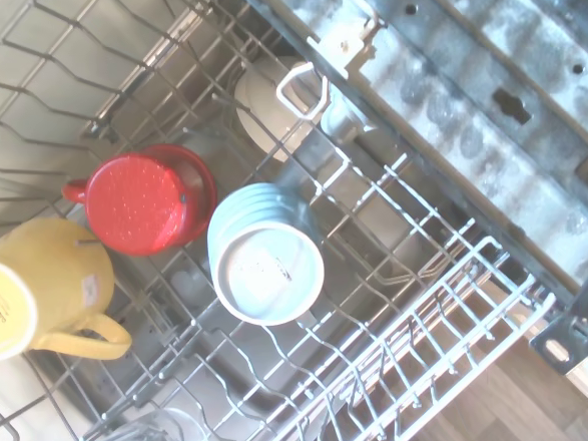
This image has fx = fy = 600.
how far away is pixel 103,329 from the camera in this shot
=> Maybe 52.1 cm.
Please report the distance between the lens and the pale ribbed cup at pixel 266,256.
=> Roughly 40.2 cm from the viewpoint.
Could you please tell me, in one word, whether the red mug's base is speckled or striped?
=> Speckled
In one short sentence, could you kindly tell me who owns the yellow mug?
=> I'm afraid the photo can't tell me who owns the yellow mug.
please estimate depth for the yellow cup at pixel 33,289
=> About 44.5 cm.
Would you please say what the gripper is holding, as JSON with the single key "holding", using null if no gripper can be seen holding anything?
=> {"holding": null}
